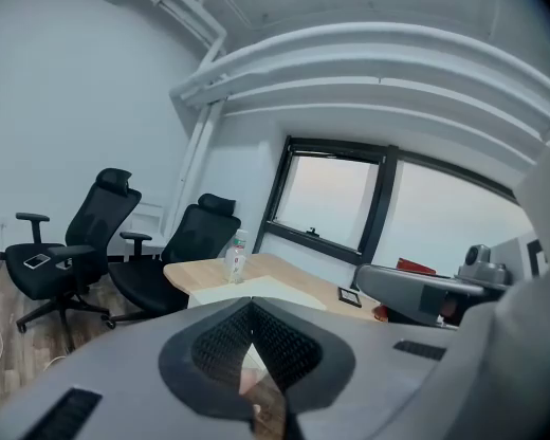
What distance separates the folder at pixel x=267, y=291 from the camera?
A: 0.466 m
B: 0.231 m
A
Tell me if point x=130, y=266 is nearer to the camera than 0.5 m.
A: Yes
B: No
B
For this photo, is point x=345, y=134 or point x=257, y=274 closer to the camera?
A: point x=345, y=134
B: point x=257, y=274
B
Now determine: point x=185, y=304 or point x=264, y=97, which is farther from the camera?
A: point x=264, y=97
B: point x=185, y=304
A
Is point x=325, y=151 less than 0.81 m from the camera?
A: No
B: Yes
A
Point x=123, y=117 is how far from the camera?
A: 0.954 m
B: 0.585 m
A
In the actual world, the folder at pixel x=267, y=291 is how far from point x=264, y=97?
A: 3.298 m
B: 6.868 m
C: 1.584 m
C
